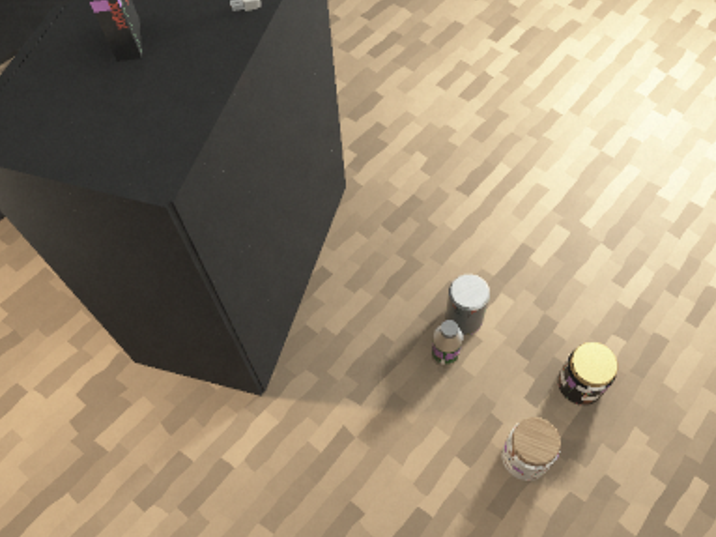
Okay, the bottle at column 447, row 343 versus the box at column 114, row 10: which one's closer to the camera?
Answer: That's the box.
Depth reading at the can at column 468, row 302? I need it in mm. Roughly is fine.
Answer: About 1155 mm.
Is pixel column 354, row 219 or pixel column 258, row 388 the nearer one?
Answer: Pixel column 258, row 388 is nearer.
